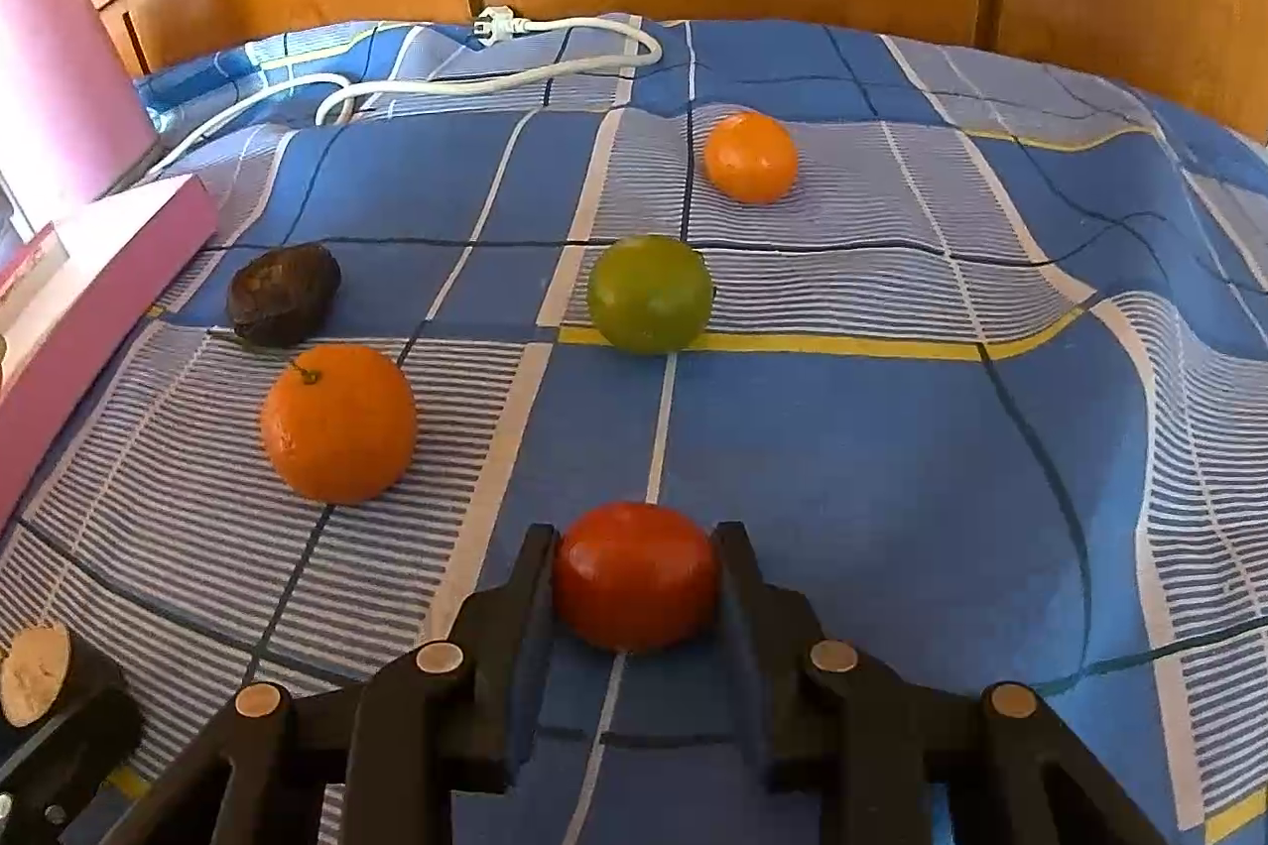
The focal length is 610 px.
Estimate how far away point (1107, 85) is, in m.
0.291
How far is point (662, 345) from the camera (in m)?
0.157
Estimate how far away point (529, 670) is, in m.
0.082
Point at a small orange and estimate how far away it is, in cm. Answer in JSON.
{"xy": [340, 409], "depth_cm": 12.4}
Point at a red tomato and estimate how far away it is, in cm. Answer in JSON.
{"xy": [633, 570], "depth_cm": 10.1}
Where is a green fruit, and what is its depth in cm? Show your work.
Location: (649, 293)
Edges: (587, 294), (713, 294)
Apparent size = 713 − 587 = 126 px
True size ≈ 3.2 cm
Depth = focal length × true size ÷ apparent size = 610 × 3.2 ÷ 126 = 15.5 cm
